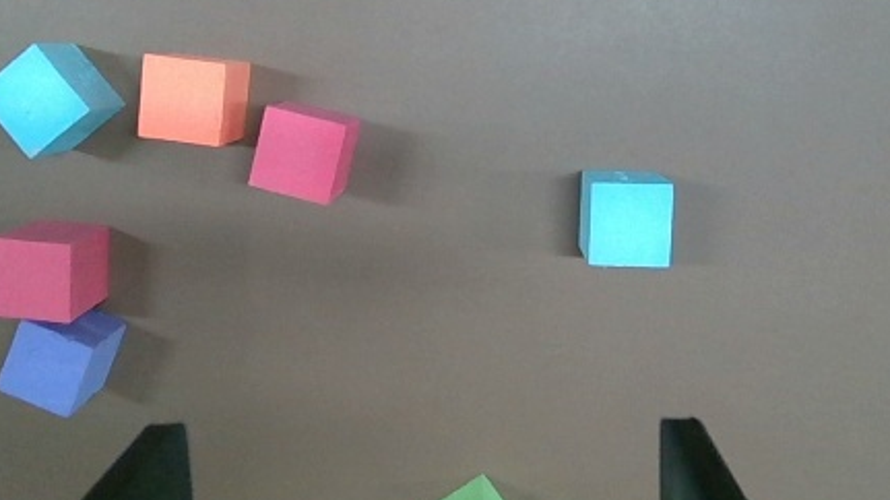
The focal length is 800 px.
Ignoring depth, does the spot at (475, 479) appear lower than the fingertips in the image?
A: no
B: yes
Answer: B
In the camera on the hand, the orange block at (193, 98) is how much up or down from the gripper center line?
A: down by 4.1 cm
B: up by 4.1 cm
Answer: B
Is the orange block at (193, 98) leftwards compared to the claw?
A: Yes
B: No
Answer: A
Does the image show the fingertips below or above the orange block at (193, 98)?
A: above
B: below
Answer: B
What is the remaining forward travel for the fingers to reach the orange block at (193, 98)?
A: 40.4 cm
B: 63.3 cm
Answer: A
